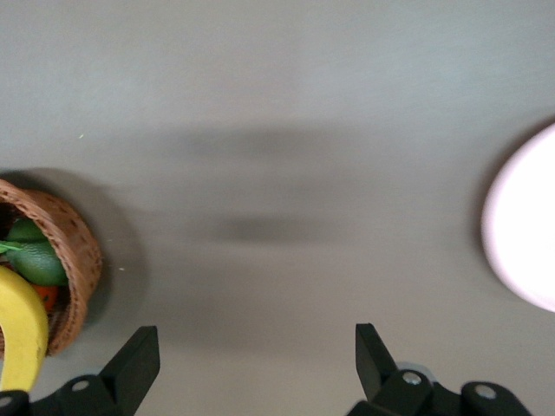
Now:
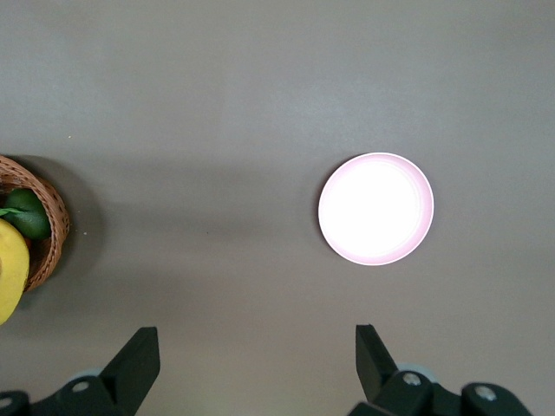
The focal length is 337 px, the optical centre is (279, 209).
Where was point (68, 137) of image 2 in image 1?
[80, 136]
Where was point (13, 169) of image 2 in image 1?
[5, 193]
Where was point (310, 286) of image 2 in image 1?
[464, 343]
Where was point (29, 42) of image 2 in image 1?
out of view
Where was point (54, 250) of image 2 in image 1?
[76, 303]
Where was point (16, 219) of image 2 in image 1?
[19, 263]
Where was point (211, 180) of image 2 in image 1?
[289, 182]
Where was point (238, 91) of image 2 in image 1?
[325, 20]
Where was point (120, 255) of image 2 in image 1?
[169, 296]
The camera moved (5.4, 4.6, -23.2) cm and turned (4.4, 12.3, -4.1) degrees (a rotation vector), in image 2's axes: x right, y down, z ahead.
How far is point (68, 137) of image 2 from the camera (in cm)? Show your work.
Match in image 1: (80, 136)
Lens distortion: small
With the camera's turn undone = (80, 136) rotated by (-4.4, -12.3, 4.1) degrees = (-23, 134)
Shift in x = -23 - 68 = -91 px
Pixels from centre = -23 - 279 = -302 px
Depth = (focal length * move right - pixels from centre * move ahead) / shift = (337 * 5.4 - (-302) * (-23.2)) / (-91) = (1819.8 - 7006.4) / (-91) = -5186.6 / (-91) = 57.0 cm
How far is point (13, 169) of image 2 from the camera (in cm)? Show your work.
Match in image 1: (5, 193)
Lens distortion: small
With the camera's turn undone = (5, 193) rotated by (-4.4, -12.3, 4.1) degrees = (-140, 191)
Shift in x = -140 - 13 = -153 px
Pixels from centre = -140 - 279 = -419 px
Depth = (focal length * move right - pixels from centre * move ahead) / shift = (337 * 5.4 - (-419) * (-23.2)) / (-153) = (1819.8 - 9720.8) / (-153) = -7901 / (-153) = 51.6 cm
